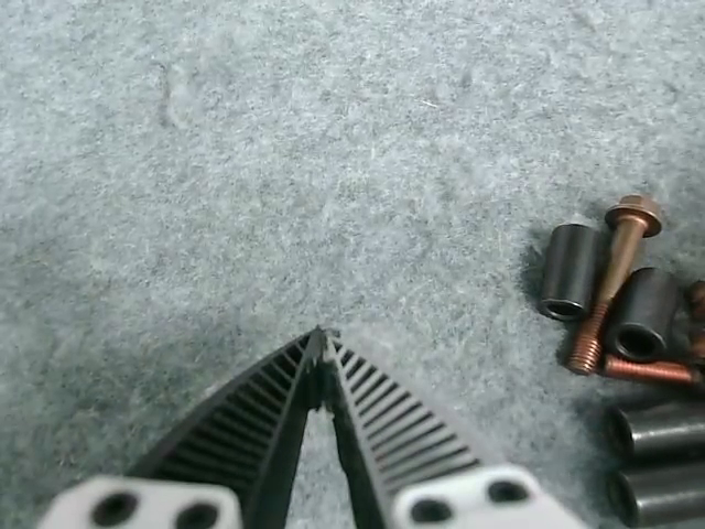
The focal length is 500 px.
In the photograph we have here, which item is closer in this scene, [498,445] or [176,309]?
[498,445]

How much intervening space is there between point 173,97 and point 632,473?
0.243 m

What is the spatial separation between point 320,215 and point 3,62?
0.193 m

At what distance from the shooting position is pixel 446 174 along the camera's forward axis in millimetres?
216

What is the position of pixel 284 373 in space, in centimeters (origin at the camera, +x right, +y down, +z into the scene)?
(-1.6, 2.5, 11.4)

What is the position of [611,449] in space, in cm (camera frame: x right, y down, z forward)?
(8.6, 6.0, 16.4)

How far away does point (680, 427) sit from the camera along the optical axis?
157 mm

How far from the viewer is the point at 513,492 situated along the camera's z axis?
0.242 feet

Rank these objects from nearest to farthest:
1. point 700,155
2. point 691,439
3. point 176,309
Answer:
point 691,439
point 176,309
point 700,155

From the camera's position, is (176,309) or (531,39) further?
(531,39)

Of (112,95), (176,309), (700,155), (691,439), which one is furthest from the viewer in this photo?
(112,95)

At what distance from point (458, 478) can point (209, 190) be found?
0.573ft

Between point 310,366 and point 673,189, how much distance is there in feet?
0.590

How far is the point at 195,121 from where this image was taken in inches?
9.24

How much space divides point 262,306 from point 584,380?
11.9 centimetres

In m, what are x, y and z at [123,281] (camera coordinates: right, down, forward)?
(-0.090, 0.006, 0.197)

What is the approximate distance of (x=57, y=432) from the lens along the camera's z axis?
0.563ft

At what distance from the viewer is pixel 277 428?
9.3cm

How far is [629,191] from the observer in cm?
21.0

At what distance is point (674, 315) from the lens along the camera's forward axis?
173mm

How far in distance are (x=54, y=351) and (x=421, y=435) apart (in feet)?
0.513

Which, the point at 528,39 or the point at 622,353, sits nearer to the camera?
the point at 622,353

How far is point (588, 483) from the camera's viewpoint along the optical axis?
16.0cm
